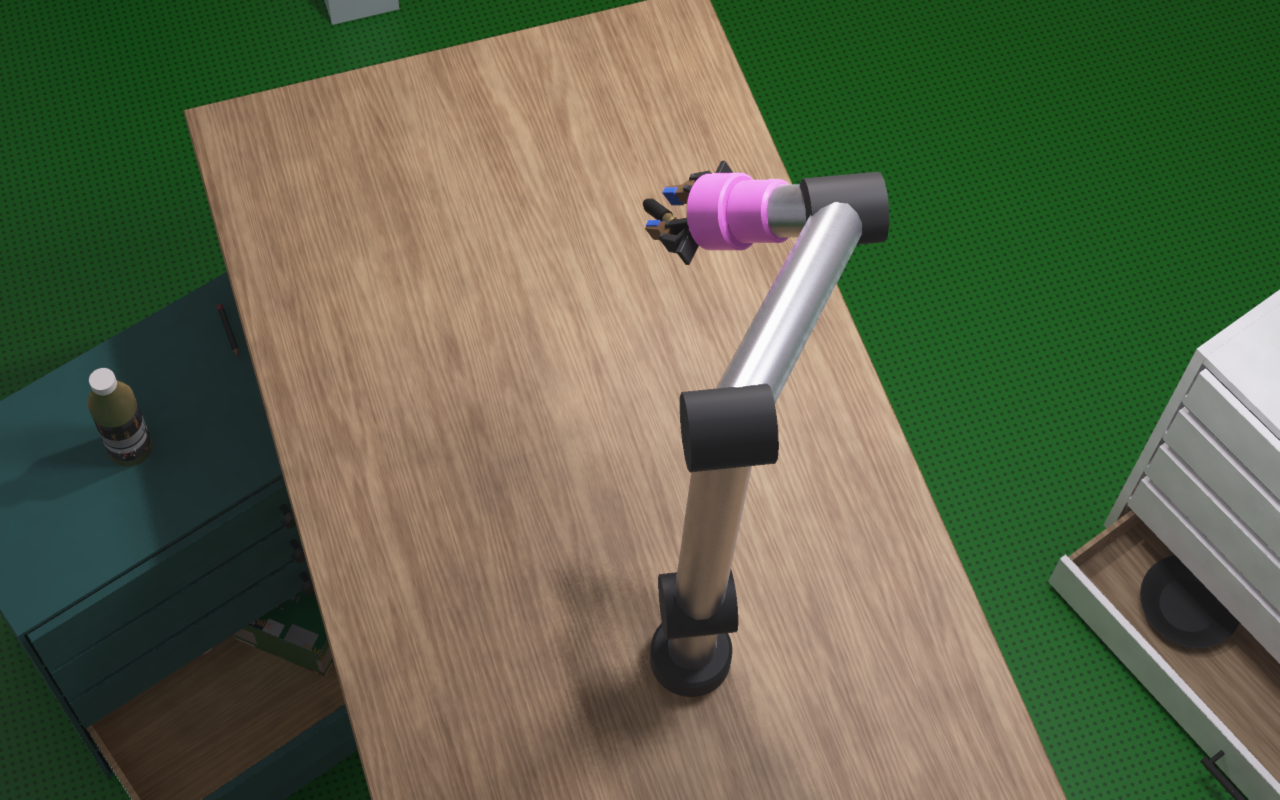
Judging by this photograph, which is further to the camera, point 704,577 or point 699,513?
point 704,577

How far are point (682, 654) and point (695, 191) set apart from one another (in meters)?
0.488

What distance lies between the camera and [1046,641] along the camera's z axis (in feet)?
9.765

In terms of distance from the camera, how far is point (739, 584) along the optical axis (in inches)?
86.17

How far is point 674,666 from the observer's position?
2102 millimetres

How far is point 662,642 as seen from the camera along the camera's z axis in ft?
6.938

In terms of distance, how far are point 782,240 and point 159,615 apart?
1.066 m

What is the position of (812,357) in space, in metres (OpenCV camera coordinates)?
(0.202, -0.050, 2.334)

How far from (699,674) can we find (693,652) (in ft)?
0.162

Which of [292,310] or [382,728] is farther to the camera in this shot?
[292,310]

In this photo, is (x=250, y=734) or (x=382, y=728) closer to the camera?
(x=382, y=728)

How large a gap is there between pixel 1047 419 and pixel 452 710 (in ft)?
4.548

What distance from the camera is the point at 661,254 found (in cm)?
239.9

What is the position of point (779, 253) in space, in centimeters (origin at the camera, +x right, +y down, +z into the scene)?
(16.9, -17.7, 240.5)

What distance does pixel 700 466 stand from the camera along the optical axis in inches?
63.87

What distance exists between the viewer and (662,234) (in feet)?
6.419

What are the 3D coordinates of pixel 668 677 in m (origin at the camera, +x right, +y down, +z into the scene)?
(0.030, 0.293, 2.098)

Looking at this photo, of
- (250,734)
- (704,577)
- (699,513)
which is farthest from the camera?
(250,734)

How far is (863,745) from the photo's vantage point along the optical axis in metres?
2.102

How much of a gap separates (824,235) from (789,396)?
0.533 m

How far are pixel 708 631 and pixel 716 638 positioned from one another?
0.071 metres

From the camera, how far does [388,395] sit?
7.522ft

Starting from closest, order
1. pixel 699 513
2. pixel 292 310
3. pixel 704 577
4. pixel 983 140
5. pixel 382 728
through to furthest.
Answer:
pixel 699 513 < pixel 704 577 < pixel 382 728 < pixel 292 310 < pixel 983 140
